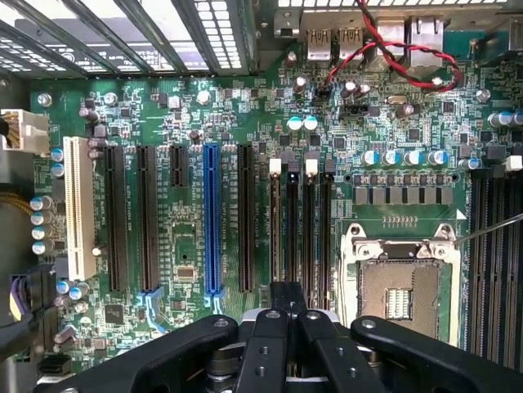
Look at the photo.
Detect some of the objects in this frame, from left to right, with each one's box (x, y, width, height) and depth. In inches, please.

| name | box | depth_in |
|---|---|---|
| white plastic cable connector | [0, 109, 50, 47] | 7.2 |
| green computer motherboard | [31, 32, 488, 340] | 7.7 |

